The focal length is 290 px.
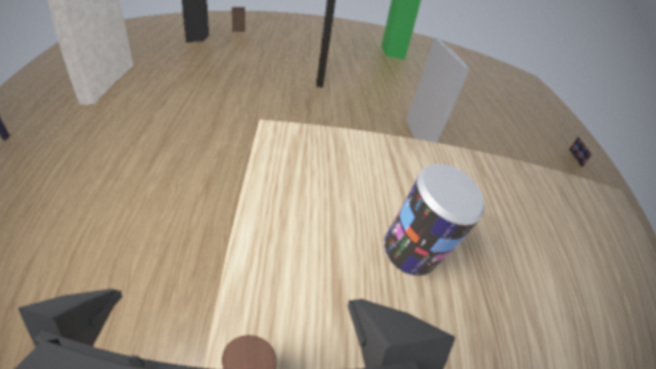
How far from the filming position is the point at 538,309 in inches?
11.67

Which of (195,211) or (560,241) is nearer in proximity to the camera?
(560,241)

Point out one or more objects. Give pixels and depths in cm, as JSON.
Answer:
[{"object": "can", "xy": [432, 219], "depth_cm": 24.2}, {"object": "cylinder", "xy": [248, 355], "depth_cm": 17.5}]

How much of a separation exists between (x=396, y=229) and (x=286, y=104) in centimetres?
183.5

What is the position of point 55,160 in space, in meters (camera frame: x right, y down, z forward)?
(-1.782, -0.186, 1.282)

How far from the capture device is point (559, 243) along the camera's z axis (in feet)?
1.270

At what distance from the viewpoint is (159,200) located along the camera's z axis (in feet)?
4.109

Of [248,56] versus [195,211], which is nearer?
[195,211]

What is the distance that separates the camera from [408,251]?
0.924ft

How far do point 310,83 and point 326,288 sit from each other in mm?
2194

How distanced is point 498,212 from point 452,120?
2101mm

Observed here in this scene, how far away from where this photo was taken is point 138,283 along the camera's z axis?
0.952 m

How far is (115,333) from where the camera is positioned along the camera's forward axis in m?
0.784

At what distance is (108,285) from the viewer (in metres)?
0.904

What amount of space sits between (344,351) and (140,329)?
101.2 cm

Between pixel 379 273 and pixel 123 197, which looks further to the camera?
pixel 123 197

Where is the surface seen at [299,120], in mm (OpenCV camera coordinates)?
(-184, -424, 1868)

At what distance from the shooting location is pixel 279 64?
8.038 feet
